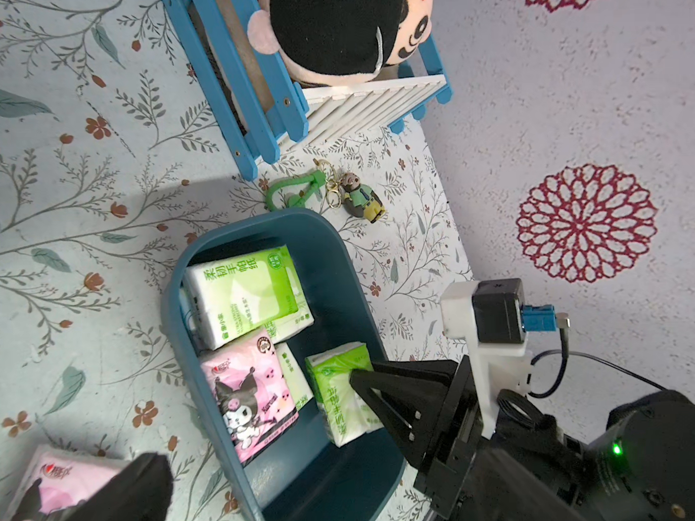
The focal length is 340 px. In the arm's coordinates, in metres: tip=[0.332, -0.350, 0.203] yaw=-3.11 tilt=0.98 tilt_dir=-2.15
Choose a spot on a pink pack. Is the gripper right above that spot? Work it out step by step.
Pink pack: pixel (241, 370)
Spot straight below the gripper: (145, 415)
Error right in the picture ≈ 0.042 m
Error up in the picture ≈ 0.029 m
Picture right, in the arm's axes = (cos(yaw), sin(yaw)) = (cos(-3.11), sin(-3.11)) = (-1.000, -0.032)
Picture up, in the arm's axes = (-sin(yaw), cos(yaw)) = (0.032, -1.000)
Move = error right × picture right + error up × picture up = 0.042 × (-1.000, -0.032) + 0.029 × (0.032, -1.000) = (-0.041, -0.030) m
Goal = tip + move = (0.332, -0.350) + (-0.041, -0.030) = (0.291, -0.380) m
Distance to move = √((-0.041)² + (-0.030)²) = 0.051 m
Lined up (within 0.02 m)? 0.051 ≥ 0.02, so no
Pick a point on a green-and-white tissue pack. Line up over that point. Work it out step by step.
Green-and-white tissue pack: pixel (350, 416)
Spot straight below the gripper: (145, 415)
Error right in the picture ≈ 0.141 m
Error up in the picture ≈ -0.004 m
Picture right, in the arm's axes = (cos(yaw), sin(yaw)) = (cos(-3.11), sin(-3.11)) = (-1.000, -0.032)
Picture up, in the arm's axes = (-sin(yaw), cos(yaw)) = (0.032, -1.000)
Move = error right × picture right + error up × picture up = 0.141 × (-1.000, -0.032) + (-0.004) × (0.032, -1.000) = (-0.141, -0.001) m
Goal = tip + move = (0.332, -0.350) + (-0.141, -0.001) = (0.191, -0.351) m
Distance to move = √((-0.141)² + (-0.001)²) = 0.141 m
Lined up before the move (within 0.02 m)? 0.141 ≥ 0.02, so no
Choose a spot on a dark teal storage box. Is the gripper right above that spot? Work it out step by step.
Dark teal storage box: pixel (312, 491)
Spot straight below the gripper: (145, 415)
Error right in the picture ≈ 0.144 m
Error up in the picture ≈ -0.069 m
Picture right, in the arm's axes = (cos(yaw), sin(yaw)) = (cos(-3.11), sin(-3.11)) = (-1.000, -0.032)
Picture up, in the arm's axes = (-sin(yaw), cos(yaw)) = (0.032, -1.000)
Move = error right × picture right + error up × picture up = 0.144 × (-1.000, -0.032) + (-0.069) × (0.032, -1.000) = (-0.146, 0.064) m
Goal = tip + move = (0.332, -0.350) + (-0.146, 0.064) = (0.186, -0.286) m
Distance to move = √((-0.146)² + 0.064²) = 0.159 m
Lined up (within 0.02 m)? 0.159 ≥ 0.02, so no
